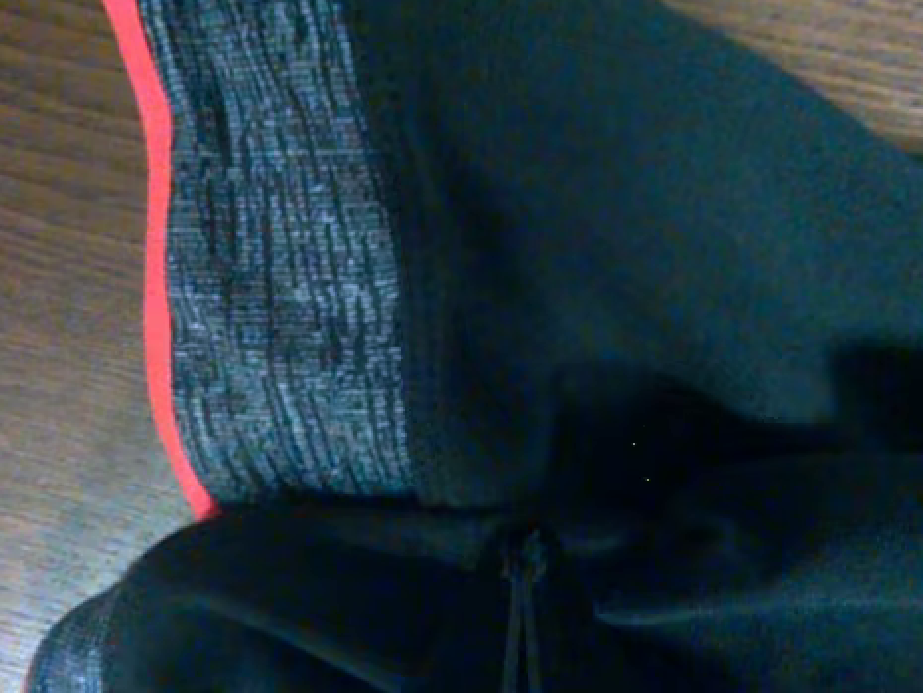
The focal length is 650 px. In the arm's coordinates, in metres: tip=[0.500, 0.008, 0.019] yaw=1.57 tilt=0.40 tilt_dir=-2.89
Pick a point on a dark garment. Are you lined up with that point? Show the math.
Dark garment: pixel (667, 378)
Going straight down, the gripper lands at: (532, 535)
Offset right in the image ≈ 0.023 m
Offset up in the image ≈ 0.026 m
Image right, in the arm's axes = (cos(yaw), sin(yaw)) = (cos(1.57), sin(1.57)) = (0.001, 1.000)
Image up, in the arm's axes = (-sin(yaw), cos(yaw)) = (-1.000, 0.001)
Move = offset right × image right + offset up × image up = 0.023 × (0.001, 1.000) + 0.026 × (-1.000, 0.001) = (-0.026, 0.023) m
Target = tip + move = (0.500, 0.008) + (-0.026, 0.023) = (0.474, 0.031) m
Length of the move = √((-0.026)² + 0.023²) = 0.035 m
Lined up (within 0.02 m)? 0.035 ≥ 0.02, so no
